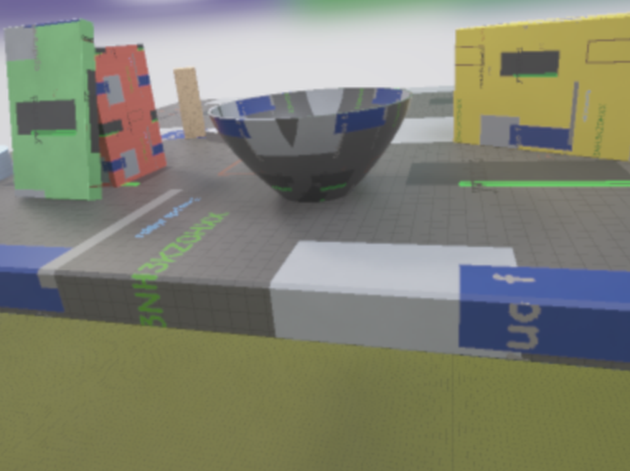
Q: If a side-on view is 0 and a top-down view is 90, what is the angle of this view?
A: ~23 degrees
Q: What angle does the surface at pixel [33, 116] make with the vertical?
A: ~14 degrees
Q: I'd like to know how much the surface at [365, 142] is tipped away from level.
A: ~60 degrees
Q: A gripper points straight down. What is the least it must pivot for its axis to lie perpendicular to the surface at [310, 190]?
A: ~49 degrees
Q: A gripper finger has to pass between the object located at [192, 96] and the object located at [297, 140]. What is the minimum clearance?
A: ~21.0 centimeters
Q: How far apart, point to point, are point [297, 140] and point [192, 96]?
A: ~33.0 centimeters
